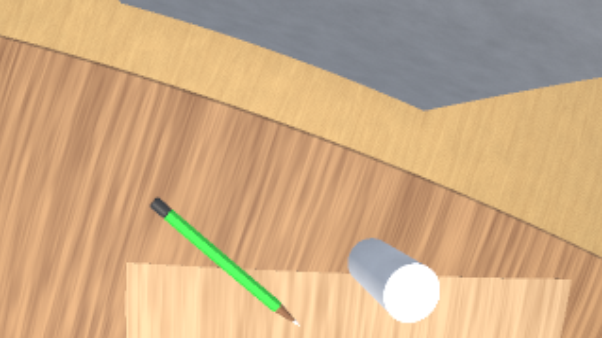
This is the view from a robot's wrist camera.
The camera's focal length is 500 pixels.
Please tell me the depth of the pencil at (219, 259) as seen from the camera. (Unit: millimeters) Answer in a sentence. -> The camera's distance to the pencil at (219, 259) comes out to 297 millimeters.
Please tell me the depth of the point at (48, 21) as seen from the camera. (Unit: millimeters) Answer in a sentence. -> The camera's distance to the point at (48, 21) comes out to 1152 millimeters.
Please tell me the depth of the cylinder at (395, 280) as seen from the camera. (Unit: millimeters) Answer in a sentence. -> The camera's distance to the cylinder at (395, 280) comes out to 240 millimeters.
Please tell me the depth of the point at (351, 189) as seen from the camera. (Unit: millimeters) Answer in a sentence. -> The camera's distance to the point at (351, 189) comes out to 316 millimeters.
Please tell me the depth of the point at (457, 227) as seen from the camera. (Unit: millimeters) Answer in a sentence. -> The camera's distance to the point at (457, 227) comes out to 327 millimeters.
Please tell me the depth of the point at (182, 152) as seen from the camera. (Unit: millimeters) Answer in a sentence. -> The camera's distance to the point at (182, 152) comes out to 300 millimeters.
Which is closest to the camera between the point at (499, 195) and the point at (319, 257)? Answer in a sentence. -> Of the point at (499, 195) and the point at (319, 257), nearest the camera position is the point at (319, 257).
